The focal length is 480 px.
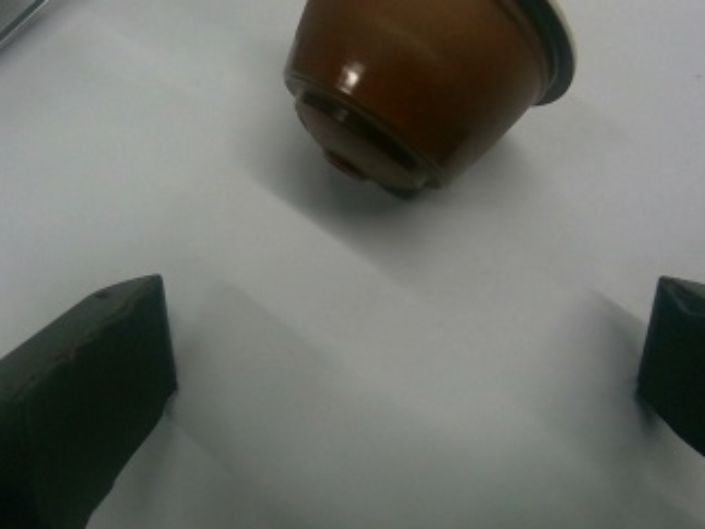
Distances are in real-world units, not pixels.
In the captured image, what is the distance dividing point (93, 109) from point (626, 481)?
5.60 inches

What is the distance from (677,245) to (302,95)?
0.286 feet

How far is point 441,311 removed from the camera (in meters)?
0.100

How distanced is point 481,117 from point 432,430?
2.33 inches

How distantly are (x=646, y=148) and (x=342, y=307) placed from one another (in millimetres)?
81

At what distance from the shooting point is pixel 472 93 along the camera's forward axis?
0.077 m

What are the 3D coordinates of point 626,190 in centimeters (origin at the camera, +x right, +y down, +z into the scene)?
(6.3, -1.7, 10.8)

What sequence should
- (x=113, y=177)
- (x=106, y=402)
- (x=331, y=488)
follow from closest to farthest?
(x=106, y=402)
(x=331, y=488)
(x=113, y=177)

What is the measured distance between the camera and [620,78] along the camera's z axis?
0.385 feet

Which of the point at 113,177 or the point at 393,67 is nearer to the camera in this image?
the point at 393,67

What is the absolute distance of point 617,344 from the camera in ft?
0.322

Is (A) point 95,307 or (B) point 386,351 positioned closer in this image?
(A) point 95,307

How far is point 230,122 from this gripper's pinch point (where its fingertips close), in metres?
0.057

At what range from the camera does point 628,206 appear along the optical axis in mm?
107

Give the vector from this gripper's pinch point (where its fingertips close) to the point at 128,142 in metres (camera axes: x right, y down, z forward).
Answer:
(-0.064, -0.035, 0.001)

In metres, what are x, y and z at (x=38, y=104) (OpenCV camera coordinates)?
(-0.076, -0.039, 0.117)

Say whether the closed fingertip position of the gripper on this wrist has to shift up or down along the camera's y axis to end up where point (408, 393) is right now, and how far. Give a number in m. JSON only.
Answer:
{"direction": "down", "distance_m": 0.019}

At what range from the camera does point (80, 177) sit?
11.1cm

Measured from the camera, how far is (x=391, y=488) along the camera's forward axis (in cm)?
9.0

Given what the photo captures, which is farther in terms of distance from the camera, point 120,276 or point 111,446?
point 120,276

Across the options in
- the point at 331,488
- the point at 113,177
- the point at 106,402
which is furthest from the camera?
the point at 113,177

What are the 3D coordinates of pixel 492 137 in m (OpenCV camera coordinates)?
(0.026, -0.023, 0.088)

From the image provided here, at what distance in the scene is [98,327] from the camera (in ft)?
0.218

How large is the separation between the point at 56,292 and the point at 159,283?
37 millimetres

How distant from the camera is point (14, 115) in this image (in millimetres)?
116

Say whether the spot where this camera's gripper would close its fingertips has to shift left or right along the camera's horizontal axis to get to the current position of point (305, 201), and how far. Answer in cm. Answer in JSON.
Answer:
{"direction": "left", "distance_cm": 2.2}

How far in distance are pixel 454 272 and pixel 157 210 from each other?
67mm
